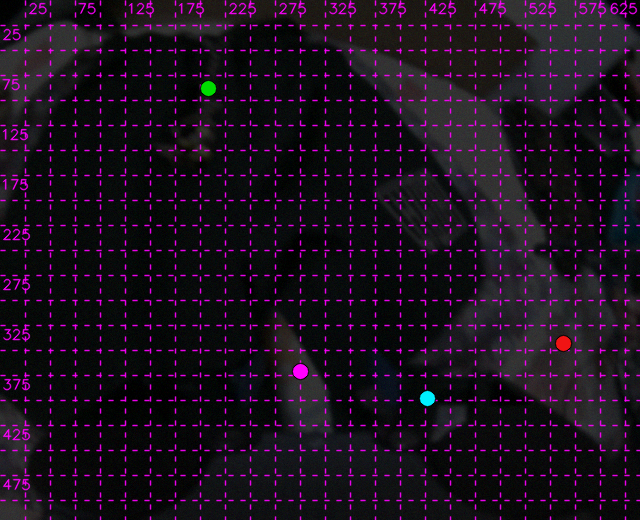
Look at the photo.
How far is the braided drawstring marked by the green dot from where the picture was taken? Roughly 24.5 centimeters from the viewpoint.
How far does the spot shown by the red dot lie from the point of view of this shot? It's roughly 25.8 centimeters from the lens.
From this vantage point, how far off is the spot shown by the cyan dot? 7.5 centimeters, roughly.
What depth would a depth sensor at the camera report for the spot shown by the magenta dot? 20.3 centimeters.
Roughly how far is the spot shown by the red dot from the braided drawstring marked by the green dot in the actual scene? It comes to 49.7 centimeters.
